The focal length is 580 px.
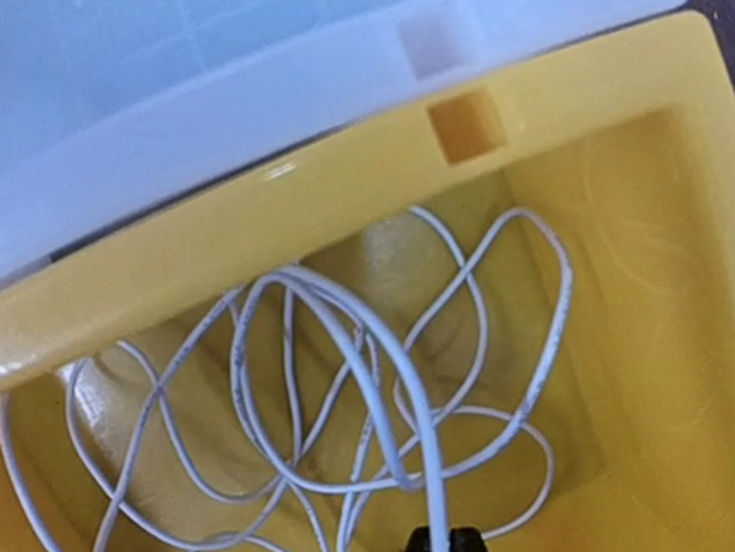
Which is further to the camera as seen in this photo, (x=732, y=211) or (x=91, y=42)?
(x=91, y=42)

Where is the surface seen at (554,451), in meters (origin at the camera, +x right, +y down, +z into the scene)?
(0.050, 0.049, 0.148)

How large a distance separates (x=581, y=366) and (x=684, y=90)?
3.64 inches

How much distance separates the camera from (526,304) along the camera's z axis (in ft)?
0.465

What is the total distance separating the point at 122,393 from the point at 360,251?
7.0cm

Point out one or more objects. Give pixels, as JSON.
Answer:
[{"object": "white cable", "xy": [377, 405]}]

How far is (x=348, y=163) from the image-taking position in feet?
0.188

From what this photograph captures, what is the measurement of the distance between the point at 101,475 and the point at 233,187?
0.382 feet

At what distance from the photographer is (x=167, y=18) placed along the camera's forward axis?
0.405 feet

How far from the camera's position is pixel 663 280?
8.0 cm

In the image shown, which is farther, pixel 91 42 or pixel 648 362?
pixel 91 42

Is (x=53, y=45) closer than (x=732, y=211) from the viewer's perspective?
No

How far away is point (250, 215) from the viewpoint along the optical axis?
0.057 metres

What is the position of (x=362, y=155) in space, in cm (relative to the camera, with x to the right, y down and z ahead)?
(-0.1, -1.2, 5.7)

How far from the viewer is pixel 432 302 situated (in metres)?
0.140

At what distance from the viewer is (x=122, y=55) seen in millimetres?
124

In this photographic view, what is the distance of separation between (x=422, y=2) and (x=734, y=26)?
0.453ft

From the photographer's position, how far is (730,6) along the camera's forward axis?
13.6 centimetres
